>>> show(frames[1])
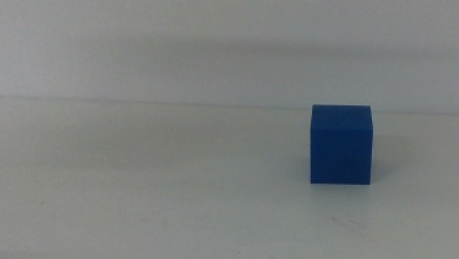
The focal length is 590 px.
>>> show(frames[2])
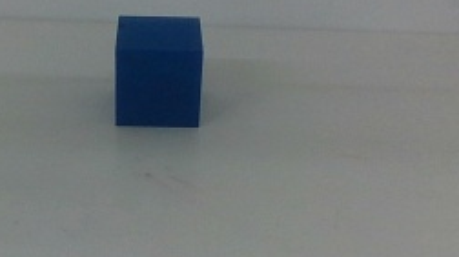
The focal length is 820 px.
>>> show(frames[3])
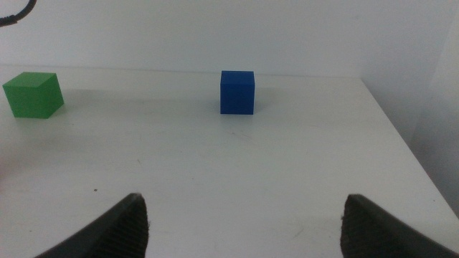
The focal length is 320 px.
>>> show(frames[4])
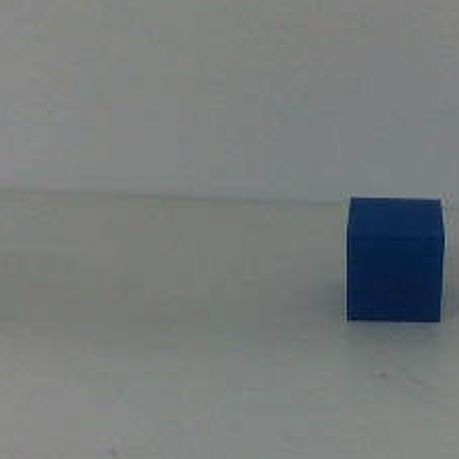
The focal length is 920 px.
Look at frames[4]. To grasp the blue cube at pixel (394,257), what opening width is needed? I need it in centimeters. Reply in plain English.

roughly 4.9 cm

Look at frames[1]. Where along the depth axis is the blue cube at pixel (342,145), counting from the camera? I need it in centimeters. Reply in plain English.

Estimated at 47.3 cm.

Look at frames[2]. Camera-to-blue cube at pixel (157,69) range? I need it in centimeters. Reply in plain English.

It's 47.3 cm away.

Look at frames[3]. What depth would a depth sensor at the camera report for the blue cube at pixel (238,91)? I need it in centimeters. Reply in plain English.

The depth is 47.2 cm.

